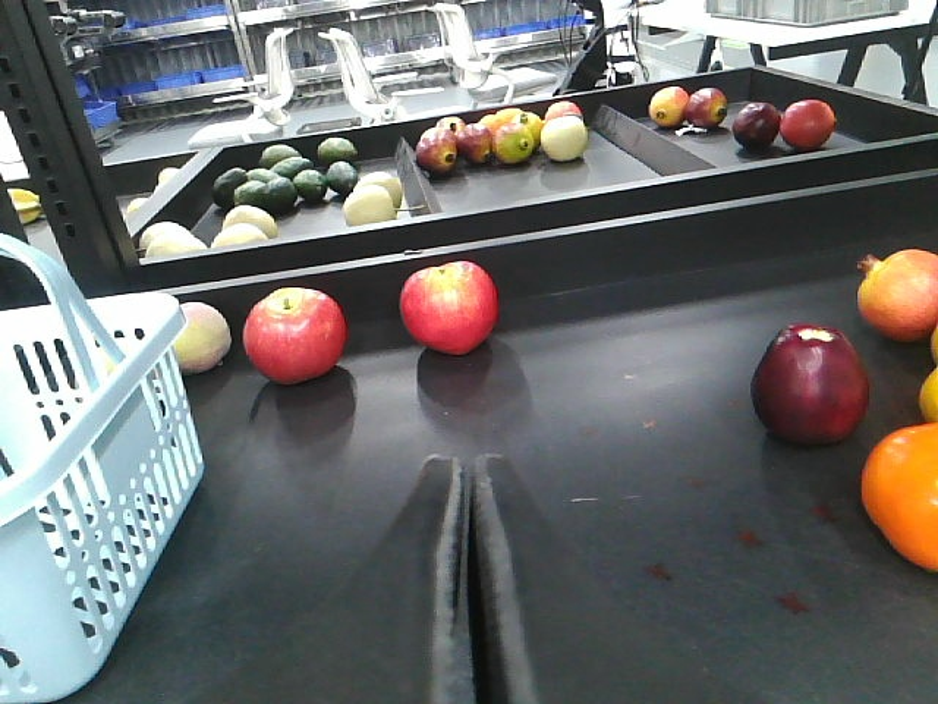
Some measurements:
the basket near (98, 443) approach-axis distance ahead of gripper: 284 mm
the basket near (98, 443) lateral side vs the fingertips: left
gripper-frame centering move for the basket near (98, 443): left by 214 mm / down by 149 mm
